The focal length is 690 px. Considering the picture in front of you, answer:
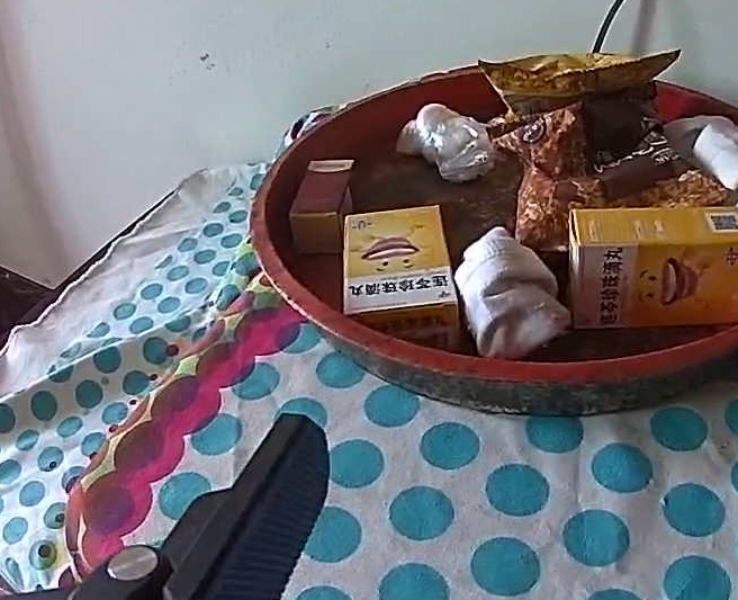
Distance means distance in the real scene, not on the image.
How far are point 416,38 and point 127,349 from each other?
0.377 metres

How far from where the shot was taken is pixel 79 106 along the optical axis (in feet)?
3.060

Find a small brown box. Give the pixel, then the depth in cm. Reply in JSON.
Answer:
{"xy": [323, 205], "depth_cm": 38.8}

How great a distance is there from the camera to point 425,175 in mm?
460

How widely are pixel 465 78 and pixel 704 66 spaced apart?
7.73 inches

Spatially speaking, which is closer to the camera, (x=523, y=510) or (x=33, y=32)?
(x=523, y=510)

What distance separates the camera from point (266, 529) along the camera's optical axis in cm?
9.4

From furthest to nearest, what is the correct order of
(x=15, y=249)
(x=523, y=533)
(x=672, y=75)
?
(x=15, y=249)
(x=672, y=75)
(x=523, y=533)

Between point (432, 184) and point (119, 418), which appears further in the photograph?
point (119, 418)

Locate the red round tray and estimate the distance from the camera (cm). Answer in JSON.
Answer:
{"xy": [540, 379], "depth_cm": 25.3}

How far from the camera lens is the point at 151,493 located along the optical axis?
284mm

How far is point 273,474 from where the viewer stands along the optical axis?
101 millimetres

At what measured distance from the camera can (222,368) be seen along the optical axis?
1.112 ft

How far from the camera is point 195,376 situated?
0.336m

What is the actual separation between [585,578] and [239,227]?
0.571 m

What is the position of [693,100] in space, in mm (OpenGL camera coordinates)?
(224, 139, -432)

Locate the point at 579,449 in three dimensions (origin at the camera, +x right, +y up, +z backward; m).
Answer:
(0.084, -0.062, -0.269)

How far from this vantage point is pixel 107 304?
0.655 m

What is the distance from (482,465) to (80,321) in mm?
491
